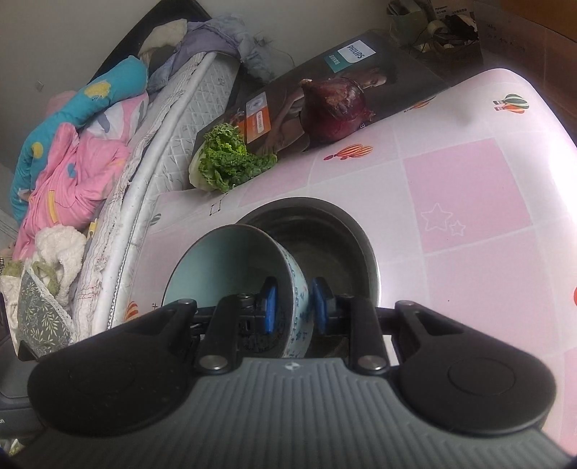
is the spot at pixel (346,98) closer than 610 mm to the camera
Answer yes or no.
Yes
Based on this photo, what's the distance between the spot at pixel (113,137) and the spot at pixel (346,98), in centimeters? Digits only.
81.6
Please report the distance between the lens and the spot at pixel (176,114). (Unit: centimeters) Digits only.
77.0
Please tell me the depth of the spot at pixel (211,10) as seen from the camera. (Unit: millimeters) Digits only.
1147
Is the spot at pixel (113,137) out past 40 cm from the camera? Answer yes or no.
Yes
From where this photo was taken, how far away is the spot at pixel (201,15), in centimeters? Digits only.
114.1
